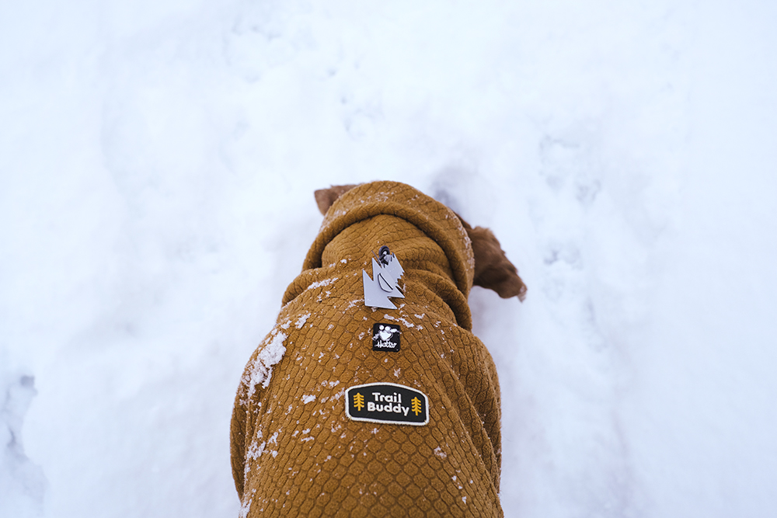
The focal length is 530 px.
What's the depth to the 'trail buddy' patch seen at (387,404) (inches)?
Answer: 18.5
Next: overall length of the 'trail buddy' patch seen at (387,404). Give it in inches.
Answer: 2.9
